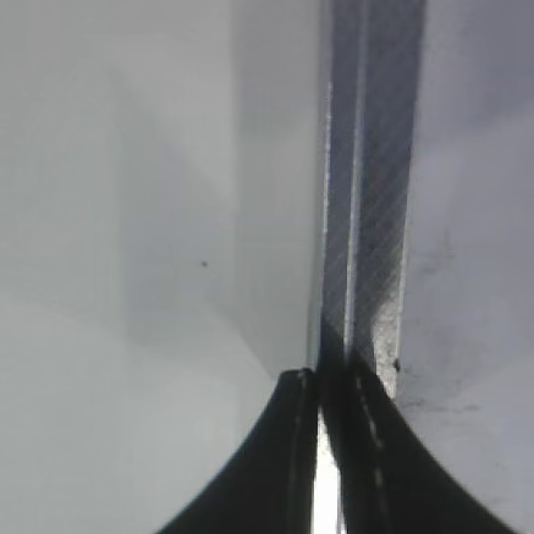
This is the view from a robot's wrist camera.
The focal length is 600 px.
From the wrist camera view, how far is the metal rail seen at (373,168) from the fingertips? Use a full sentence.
The Euclidean distance from the gripper fingertips to the metal rail seen at (373,168) is 2.1 in.

